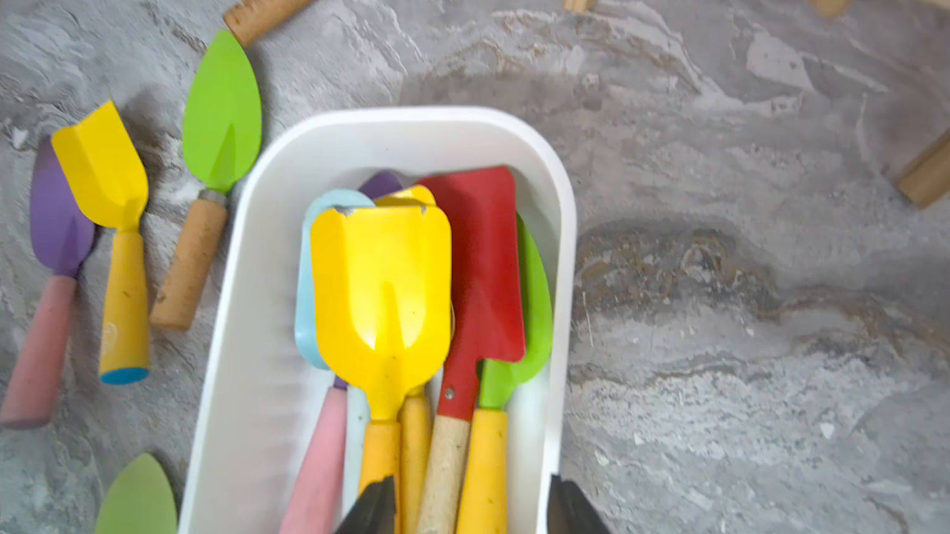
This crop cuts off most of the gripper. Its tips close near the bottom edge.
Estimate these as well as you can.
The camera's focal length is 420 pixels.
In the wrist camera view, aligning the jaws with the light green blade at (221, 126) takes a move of 18.2 centimetres to the left and 3.6 centimetres up.
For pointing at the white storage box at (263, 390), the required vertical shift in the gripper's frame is down.
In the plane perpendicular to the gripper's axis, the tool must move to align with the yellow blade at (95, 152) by 29.0 centimetres to the left and 1.6 centimetres up.
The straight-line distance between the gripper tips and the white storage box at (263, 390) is 16.6 centimetres.
